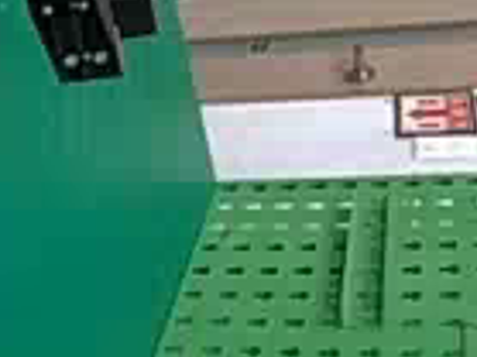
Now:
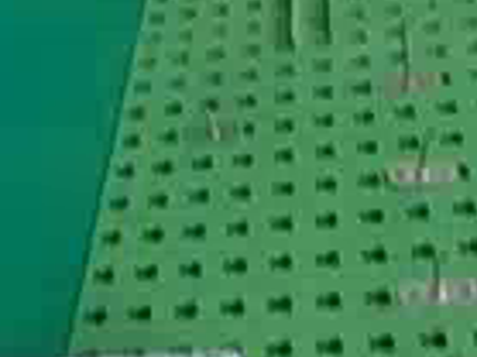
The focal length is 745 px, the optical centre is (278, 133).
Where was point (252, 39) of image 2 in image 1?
[297, 311]
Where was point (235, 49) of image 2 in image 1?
[278, 321]
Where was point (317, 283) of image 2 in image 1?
out of view
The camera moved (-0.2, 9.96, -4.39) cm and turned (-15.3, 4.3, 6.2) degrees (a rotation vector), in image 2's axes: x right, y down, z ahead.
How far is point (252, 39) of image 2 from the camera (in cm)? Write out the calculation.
In image 1: (297, 311)
Lens distortion: small
With the camera's turn undone = (297, 311) rotated by (15.3, -4.3, -6.2) degrees = (249, 109)
Disparity in y = 109 - 39 = 70 px
Pixels from centre = 109 - 133 = -24 px
Depth = (focal length * move down - pixels from centre * move ahead) / disparity = (745 * 9.96 - (-24) * (-4.39)) / 70 = (7420.2 - 105.36) / 70 = 7314.84 / 70 = 104.5 cm
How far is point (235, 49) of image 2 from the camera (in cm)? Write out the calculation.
In image 1: (278, 321)
Lens distortion: small
With the camera's turn undone = (278, 321) rotated by (15.3, -4.3, -6.2) degrees = (232, 121)
Disparity in y = 121 - 49 = 72 px
Pixels from centre = 121 - 133 = -12 px
Depth = (focal length * move down - pixels from centre * move ahead) / disparity = (745 * 9.96 - (-12) * (-4.39)) / 72 = (7420.2 - 52.68) / 72 = 7367.52 / 72 = 102.3 cm
